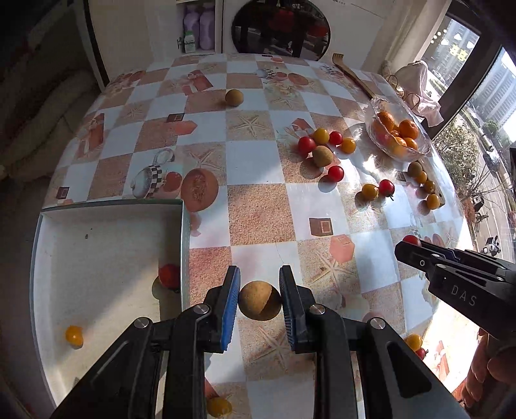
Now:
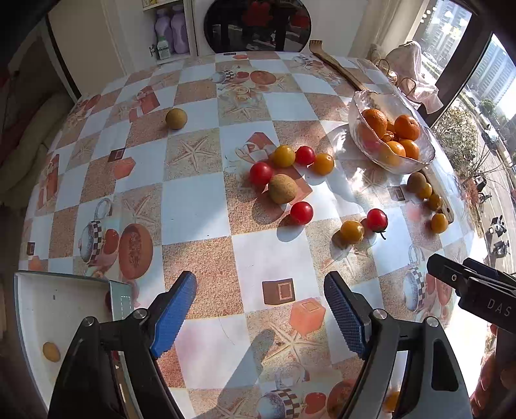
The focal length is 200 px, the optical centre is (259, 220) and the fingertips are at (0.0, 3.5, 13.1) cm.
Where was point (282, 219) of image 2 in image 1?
[321, 177]
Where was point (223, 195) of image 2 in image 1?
[277, 156]
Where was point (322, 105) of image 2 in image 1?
[344, 107]
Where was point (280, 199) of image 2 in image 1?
[320, 162]
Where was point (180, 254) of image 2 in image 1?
[244, 192]
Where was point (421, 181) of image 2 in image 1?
[418, 169]
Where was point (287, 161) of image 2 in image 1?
[324, 139]
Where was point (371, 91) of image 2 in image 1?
[383, 100]
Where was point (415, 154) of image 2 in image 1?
[414, 147]
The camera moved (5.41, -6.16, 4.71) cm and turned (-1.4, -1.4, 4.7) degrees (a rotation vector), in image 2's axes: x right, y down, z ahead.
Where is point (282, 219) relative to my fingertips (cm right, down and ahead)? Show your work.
In image 1: (321, 177)
Lens distortion: small
Corrected for the turn = (321, 177) rotated by (1.4, 1.4, -4.7) degrees = (323, 166)
Disparity in y = 166 - 219 = -53 px
Pixels from centre = 166 - 220 = -54 px
Depth = (focal length × move down - pixels from centre × move ahead) / disparity = (200 × (-6.16) - (-54) × 4.71) / (-53) = (-1232 - (-254.34)) / (-53) = -977.66 / (-53) = 18.4 cm
Right of the camera = (x - centre x) × depth / focal length = (282 - 259) × 18.4 / 200 = 2.1 cm
Down from the camera = (y - centre y) × depth / focal length = (219 - 220) × 18.4 / 200 = -0.1 cm
From the fingertips = (right, down, depth) - fingertips = (2.1, -0.1, 18.4) - (0.0, 3.5, 13.1) = (2.1, -3.6, 5.3) cm
Would the fingertips close on that exact spot? no
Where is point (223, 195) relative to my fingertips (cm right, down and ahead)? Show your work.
In image 1: (277, 156)
Lens distortion: small
Corrected for the turn = (277, 156) rotated by (1.4, 1.4, -4.7) degrees = (277, 149)
Disparity in x = 277 - 223 = 54 px
Pixels from centre = 277 - 259 = 18 px
Depth = (focal length × move right - pixels from centre × move ahead) / disparity = (200 × 5.41 - 18 × 4.71) / 54 = (1082 - 84.78) / 54 = 997.22 / 54 = 18.5 cm
Right of the camera = (x - centre x) × depth / focal length = (223 - 259) × 18.5 / 200 = -3.3 cm
Down from the camera = (y - centre y) × depth / focal length = (195 - 220) × 18.5 / 200 = -2.3 cm
From the fingertips = (right, down, depth) - fingertips = (-3.3, -2.3, 18.5) - (0.0, 3.5, 13.1) = (-3.3, -5.8, 5.4) cm
Would the fingertips close on that exact spot? no
